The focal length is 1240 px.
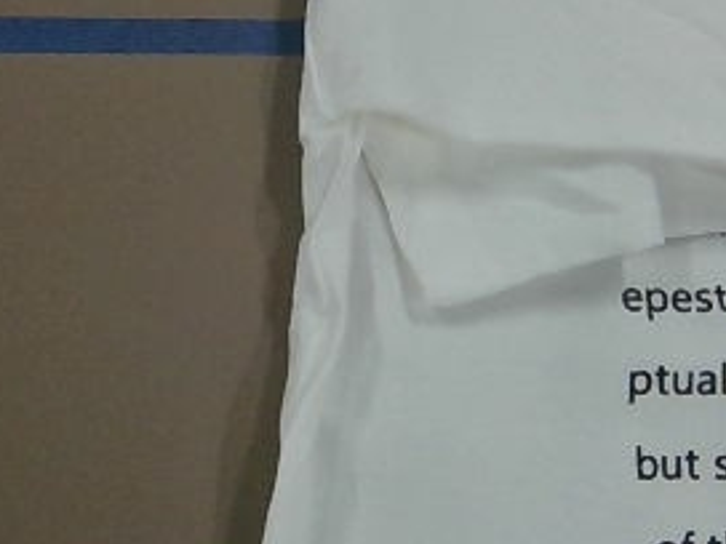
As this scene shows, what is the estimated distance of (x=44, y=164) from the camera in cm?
31.3

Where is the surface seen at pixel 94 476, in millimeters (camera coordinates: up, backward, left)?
(-51, -303, 66)

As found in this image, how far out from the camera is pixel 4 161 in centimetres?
31.0

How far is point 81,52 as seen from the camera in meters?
0.320

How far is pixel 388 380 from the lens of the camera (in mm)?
324

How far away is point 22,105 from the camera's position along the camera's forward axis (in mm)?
314

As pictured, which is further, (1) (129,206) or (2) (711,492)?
(2) (711,492)

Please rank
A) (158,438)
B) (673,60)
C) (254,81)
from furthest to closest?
(673,60)
(254,81)
(158,438)

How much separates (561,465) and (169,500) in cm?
10.3

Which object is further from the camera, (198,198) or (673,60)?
(673,60)

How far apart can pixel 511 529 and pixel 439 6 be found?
0.142 meters

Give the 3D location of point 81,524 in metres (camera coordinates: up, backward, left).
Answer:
(-0.062, -0.301, 0.069)

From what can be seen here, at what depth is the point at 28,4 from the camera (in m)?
0.318

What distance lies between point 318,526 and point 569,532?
2.64 inches

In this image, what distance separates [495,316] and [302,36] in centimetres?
9.1

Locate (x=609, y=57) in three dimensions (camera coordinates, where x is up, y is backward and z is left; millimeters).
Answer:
(60, -356, -69)

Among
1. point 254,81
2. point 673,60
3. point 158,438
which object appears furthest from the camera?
point 673,60

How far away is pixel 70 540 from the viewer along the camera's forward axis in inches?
11.79

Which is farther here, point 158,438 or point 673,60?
point 673,60

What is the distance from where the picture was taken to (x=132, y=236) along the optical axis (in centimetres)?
31.6

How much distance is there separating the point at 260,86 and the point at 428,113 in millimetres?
46

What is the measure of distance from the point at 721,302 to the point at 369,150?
106mm

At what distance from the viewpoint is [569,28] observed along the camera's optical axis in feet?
1.163
